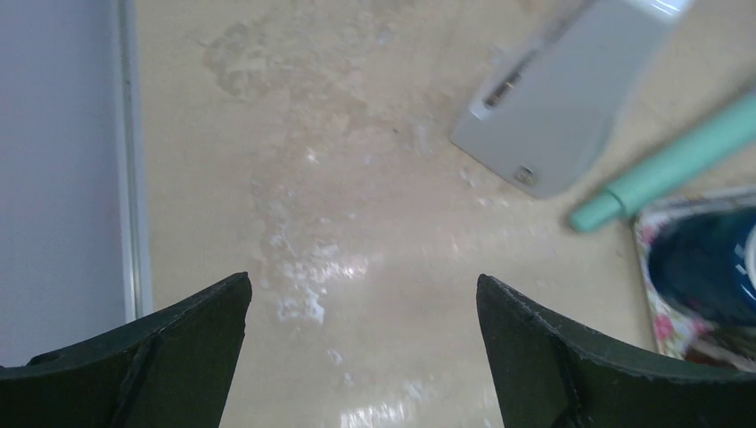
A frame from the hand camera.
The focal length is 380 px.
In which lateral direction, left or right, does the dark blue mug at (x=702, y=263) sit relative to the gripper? right
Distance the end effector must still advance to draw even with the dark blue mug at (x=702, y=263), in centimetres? approximately 6.4cm
